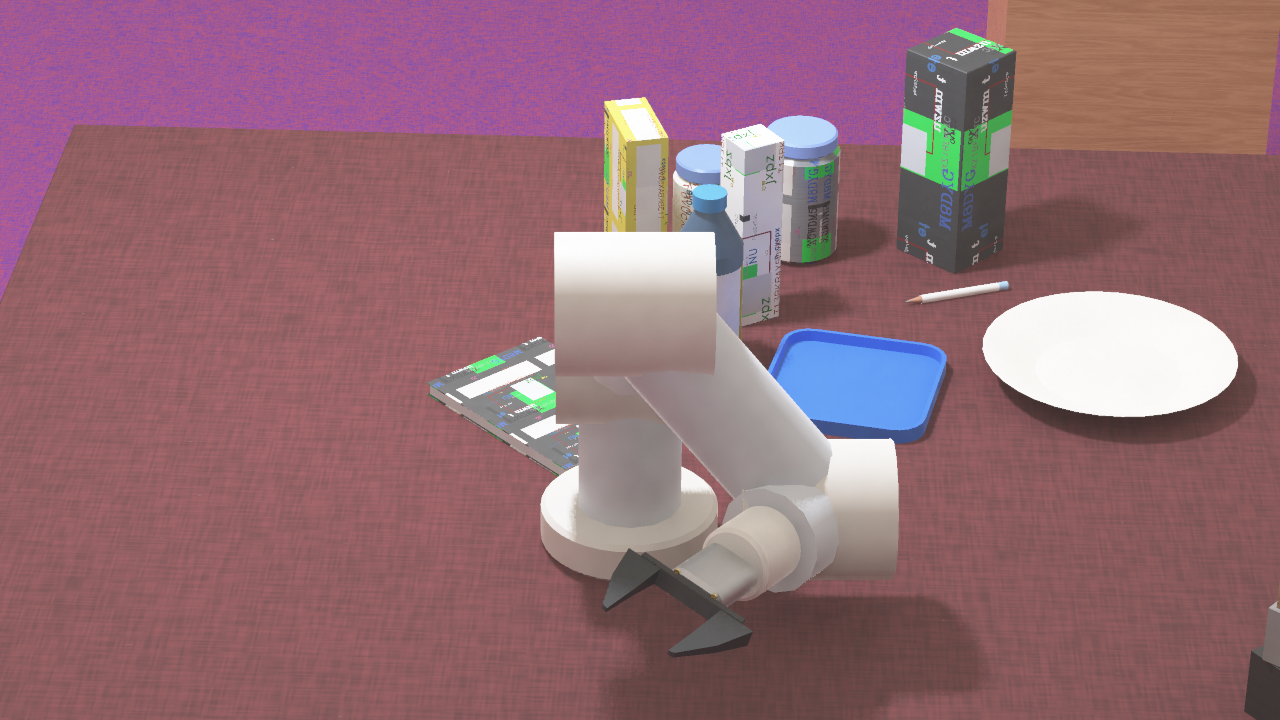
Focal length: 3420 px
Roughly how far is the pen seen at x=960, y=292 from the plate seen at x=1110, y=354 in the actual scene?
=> 0.17 meters
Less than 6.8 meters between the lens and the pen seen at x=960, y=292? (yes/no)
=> yes
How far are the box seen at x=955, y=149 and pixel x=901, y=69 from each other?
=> 2.08 meters
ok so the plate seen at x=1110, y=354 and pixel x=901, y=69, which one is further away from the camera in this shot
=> pixel x=901, y=69
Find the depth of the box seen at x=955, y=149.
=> 3.12 meters
